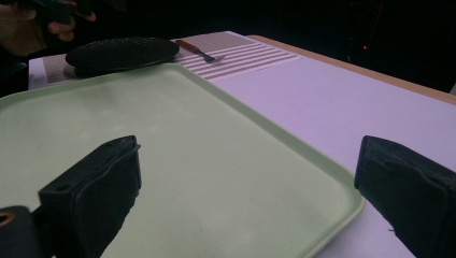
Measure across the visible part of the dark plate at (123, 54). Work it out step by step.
Real size ~ 20.1 cm
Opposite edges: (67, 62), (177, 46)
Size in the image = sqrt((177 - 67)**2 + (62 - 46)**2) = 111 px
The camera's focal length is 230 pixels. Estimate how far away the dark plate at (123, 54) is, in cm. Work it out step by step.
Distance from the camera = focal length * real size / size in the image = 230 * 20.1 / 111 = 41.6 cm
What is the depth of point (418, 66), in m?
1.221
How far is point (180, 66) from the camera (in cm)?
40.8
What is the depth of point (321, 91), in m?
0.361
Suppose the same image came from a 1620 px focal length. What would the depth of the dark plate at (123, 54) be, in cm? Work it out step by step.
Distance from the camera = focal length * real size / size in the image = 1620 * 20.1 / 111 = 293.4 cm
